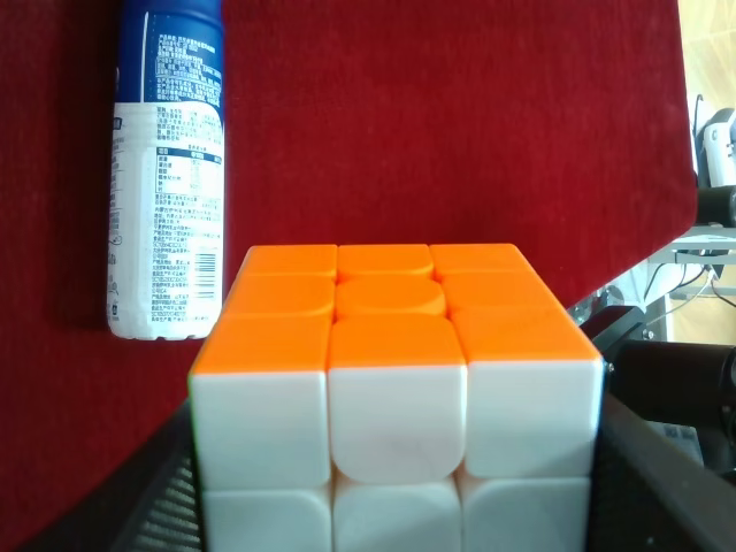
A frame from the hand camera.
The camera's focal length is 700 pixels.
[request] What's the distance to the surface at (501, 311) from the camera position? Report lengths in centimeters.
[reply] 10.4
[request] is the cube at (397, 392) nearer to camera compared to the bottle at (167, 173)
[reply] yes
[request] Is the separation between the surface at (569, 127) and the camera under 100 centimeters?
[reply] yes
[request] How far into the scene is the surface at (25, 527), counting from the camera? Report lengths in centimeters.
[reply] 31.2
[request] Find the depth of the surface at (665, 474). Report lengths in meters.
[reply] 0.077
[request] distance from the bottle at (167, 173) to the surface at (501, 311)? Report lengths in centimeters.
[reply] 23.4
